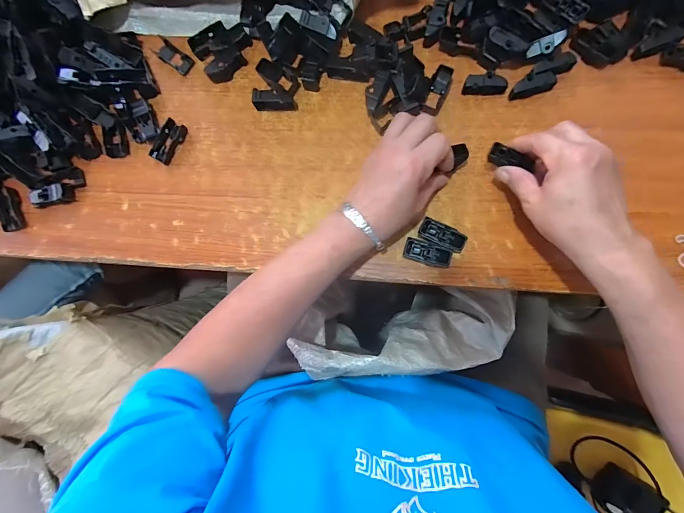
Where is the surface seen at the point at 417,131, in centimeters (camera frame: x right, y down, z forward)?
(7.1, -11.8, 30.8)

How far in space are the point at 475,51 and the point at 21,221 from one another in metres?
0.59

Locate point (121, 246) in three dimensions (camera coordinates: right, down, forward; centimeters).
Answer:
(-27.4, -1.3, 40.7)

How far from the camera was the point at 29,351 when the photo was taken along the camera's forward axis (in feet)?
1.44

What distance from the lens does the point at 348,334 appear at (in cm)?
52.1

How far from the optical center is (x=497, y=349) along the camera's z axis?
40.1 centimetres

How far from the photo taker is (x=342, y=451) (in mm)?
250

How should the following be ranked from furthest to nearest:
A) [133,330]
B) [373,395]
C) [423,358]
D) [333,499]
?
[133,330] > [423,358] > [373,395] > [333,499]

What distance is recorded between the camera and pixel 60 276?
59.4 cm

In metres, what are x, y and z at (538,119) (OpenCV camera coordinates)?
(0.220, -0.154, 0.368)

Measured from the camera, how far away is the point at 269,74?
1.298 feet

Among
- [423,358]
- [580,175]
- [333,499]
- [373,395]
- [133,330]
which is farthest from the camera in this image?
[133,330]

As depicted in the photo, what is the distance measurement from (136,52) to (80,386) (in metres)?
0.44

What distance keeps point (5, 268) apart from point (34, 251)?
0.30m

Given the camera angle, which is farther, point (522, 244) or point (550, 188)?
point (522, 244)

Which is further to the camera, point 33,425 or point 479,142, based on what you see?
point 33,425

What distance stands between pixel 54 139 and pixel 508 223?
54.5 centimetres

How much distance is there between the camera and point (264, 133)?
40.2 cm

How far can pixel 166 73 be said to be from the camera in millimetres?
422

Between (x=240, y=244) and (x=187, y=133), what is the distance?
16.0 cm

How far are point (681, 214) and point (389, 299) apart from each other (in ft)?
1.93

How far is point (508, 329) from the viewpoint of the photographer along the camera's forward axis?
401mm
